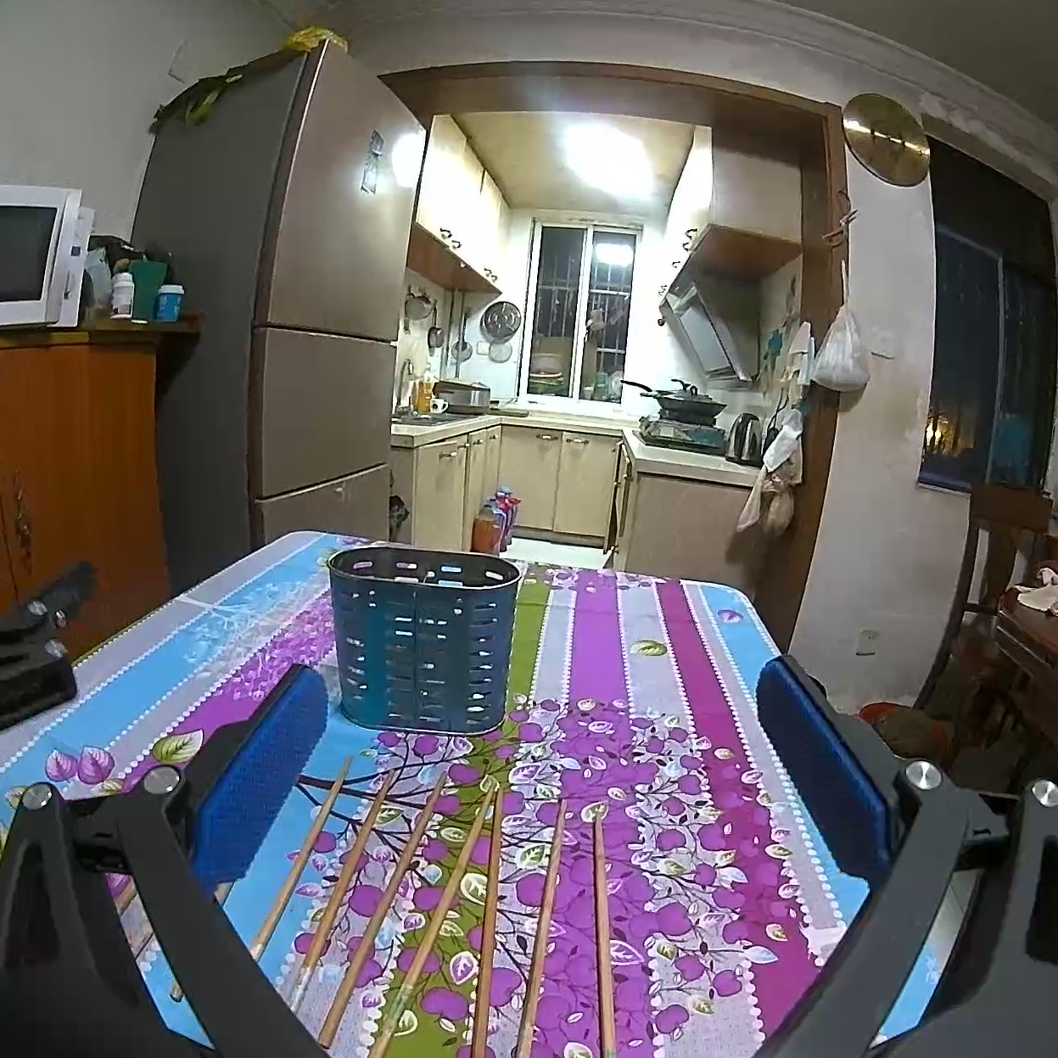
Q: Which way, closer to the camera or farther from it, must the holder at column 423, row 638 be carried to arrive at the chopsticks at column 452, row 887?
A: Closer
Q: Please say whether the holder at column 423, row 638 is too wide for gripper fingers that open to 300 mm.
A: No
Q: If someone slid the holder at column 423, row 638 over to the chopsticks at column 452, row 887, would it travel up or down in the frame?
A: Down
